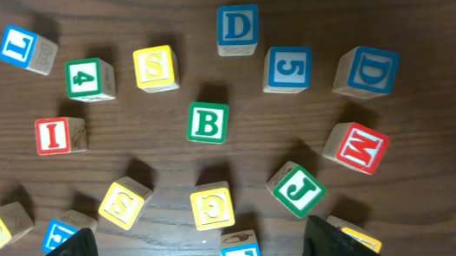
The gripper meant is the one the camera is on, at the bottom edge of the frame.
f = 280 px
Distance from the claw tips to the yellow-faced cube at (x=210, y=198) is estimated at 12.4 centimetres.
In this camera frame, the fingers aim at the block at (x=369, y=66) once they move up.
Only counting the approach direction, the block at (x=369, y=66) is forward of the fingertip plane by 13.5 centimetres.
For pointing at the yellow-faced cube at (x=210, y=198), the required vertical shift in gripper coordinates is down.
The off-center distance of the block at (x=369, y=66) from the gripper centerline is 12.7 centimetres to the right.
